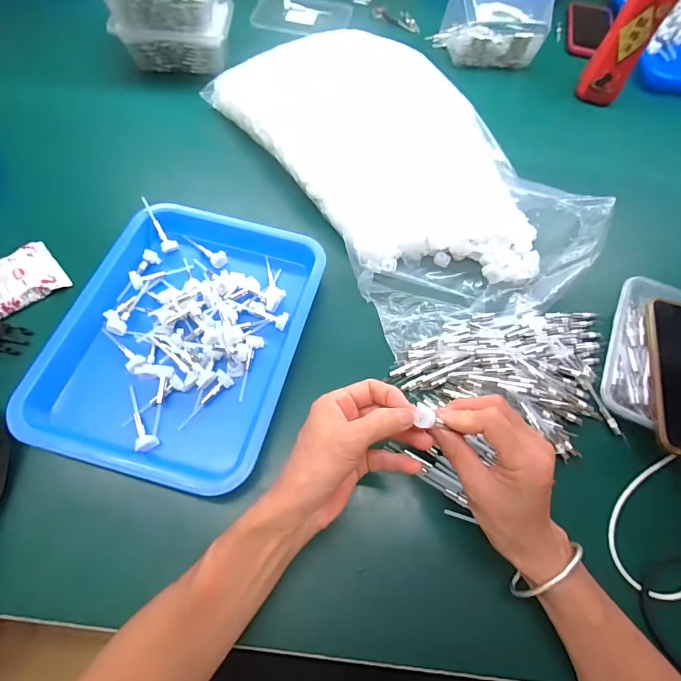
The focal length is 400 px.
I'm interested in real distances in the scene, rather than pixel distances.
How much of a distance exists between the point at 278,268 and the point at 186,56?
40.4 cm

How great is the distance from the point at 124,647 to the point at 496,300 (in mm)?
447

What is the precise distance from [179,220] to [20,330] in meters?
0.199

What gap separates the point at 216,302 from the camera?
1.360ft

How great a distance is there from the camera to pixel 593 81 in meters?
0.629

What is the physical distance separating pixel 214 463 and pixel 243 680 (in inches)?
8.77

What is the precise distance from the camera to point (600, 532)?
0.353 metres

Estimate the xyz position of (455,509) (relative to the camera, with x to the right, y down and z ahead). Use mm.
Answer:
(102, 149, 350)

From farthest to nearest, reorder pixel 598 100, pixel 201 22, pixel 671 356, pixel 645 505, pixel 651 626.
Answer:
pixel 598 100 → pixel 201 22 → pixel 671 356 → pixel 645 505 → pixel 651 626

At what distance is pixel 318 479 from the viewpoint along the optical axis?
257mm

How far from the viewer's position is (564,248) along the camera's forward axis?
0.467 metres

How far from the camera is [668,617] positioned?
324 millimetres

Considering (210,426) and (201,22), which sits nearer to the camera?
(210,426)

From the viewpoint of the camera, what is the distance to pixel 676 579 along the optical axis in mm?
332

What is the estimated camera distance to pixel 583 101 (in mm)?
683

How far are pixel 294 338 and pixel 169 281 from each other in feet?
0.560

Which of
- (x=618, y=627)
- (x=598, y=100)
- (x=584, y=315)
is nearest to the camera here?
(x=618, y=627)

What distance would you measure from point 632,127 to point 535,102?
6.52 inches

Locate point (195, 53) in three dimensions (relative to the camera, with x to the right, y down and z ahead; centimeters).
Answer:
(-21.8, -43.2, 59.7)

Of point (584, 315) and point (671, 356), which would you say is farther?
point (671, 356)

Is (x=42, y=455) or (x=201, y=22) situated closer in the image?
(x=42, y=455)

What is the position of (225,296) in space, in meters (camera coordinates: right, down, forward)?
(-0.123, -0.047, 0.422)

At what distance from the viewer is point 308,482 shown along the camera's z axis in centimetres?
25.6
